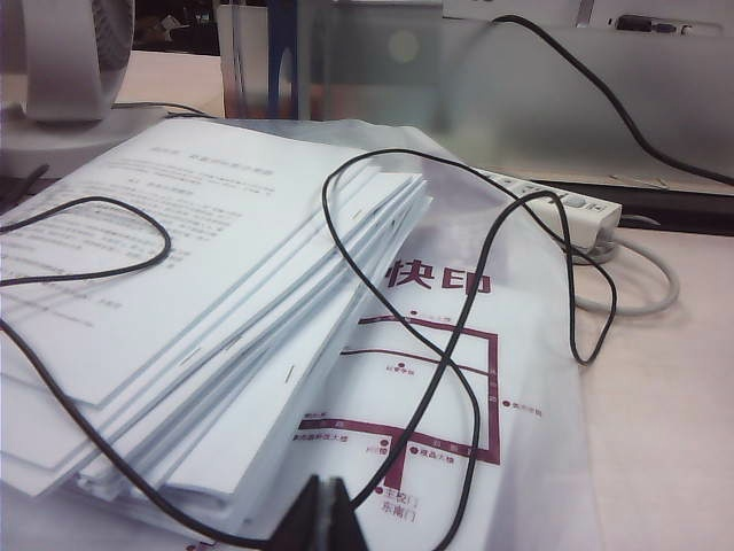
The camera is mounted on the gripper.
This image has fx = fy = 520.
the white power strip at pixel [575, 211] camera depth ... 18 inches
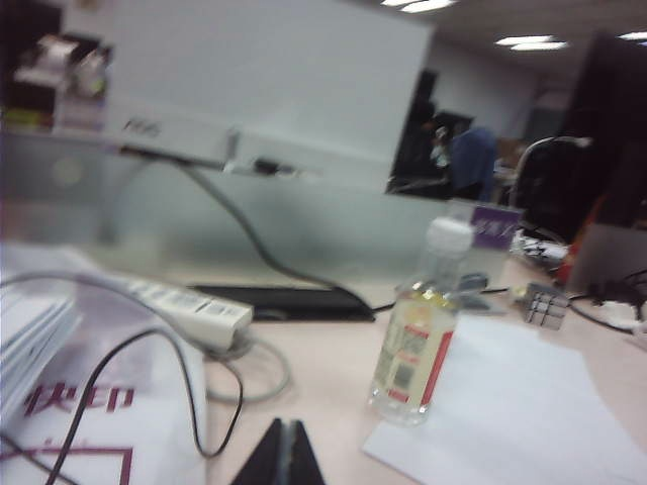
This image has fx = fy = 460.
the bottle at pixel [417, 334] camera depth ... 17 inches
